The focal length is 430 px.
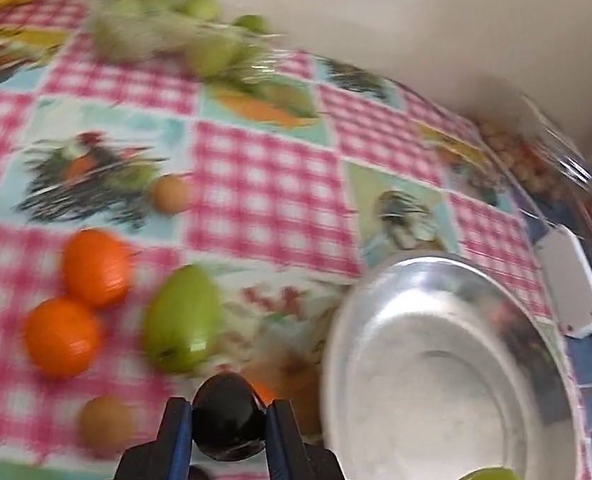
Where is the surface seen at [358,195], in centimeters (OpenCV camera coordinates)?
(5.1, -3.7, 34.9)

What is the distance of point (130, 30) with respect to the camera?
300 millimetres

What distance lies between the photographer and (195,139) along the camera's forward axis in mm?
309

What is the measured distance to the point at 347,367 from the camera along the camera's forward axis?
23.4 centimetres

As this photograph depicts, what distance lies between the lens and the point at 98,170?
0.845 feet

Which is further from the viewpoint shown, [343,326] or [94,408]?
[343,326]

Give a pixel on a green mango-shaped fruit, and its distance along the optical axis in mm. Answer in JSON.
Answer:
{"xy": [182, 319], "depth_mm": 187}

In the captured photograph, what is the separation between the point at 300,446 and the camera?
3.68 inches

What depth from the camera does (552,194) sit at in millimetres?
545

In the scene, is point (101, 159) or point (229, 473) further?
point (101, 159)

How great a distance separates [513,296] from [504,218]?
0.164 metres

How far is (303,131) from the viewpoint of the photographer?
1.200ft

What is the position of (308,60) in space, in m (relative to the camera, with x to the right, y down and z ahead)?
(0.020, -0.206, 0.468)

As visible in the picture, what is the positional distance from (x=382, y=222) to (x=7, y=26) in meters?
0.402

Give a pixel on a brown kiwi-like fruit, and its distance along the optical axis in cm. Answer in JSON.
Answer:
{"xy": [106, 422], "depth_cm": 15.5}

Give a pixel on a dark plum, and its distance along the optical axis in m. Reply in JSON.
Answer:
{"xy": [226, 415], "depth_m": 0.119}

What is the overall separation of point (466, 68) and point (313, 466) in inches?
22.65

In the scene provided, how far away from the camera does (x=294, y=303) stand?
0.259 meters

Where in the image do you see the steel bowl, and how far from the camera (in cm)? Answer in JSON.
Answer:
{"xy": [433, 399], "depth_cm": 26.2}

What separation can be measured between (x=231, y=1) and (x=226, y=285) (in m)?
0.331

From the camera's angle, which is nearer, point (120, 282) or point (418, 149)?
point (120, 282)
